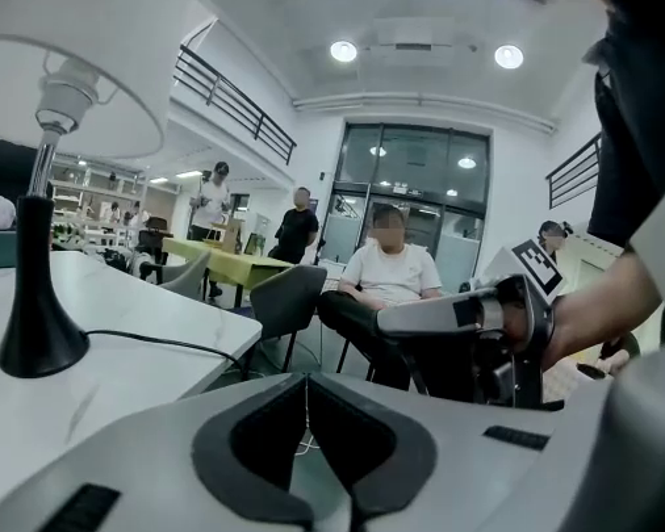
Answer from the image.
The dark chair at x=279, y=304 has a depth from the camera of 0.840 m.
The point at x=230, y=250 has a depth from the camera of 1.352 m.
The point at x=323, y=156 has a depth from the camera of 4.468 m.
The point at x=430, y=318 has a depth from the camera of 0.137 m.
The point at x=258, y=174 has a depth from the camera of 4.013 m.
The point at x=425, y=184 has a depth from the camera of 4.007 m.
